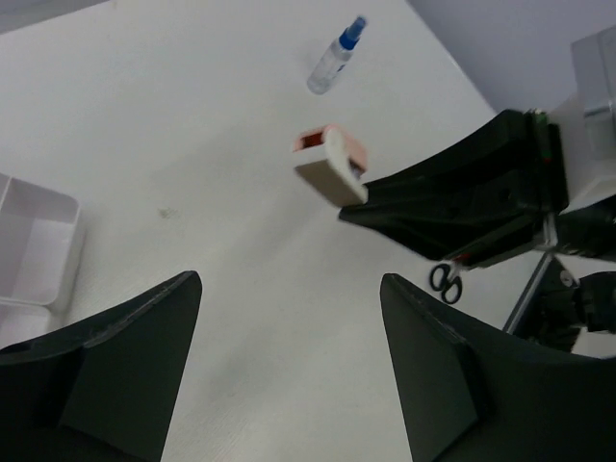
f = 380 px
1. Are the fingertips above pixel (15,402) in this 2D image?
Yes.
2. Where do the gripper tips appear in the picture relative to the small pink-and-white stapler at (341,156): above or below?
Below.
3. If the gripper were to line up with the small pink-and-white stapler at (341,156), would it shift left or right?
Right.
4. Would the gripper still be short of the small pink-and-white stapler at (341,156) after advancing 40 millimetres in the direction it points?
Yes.
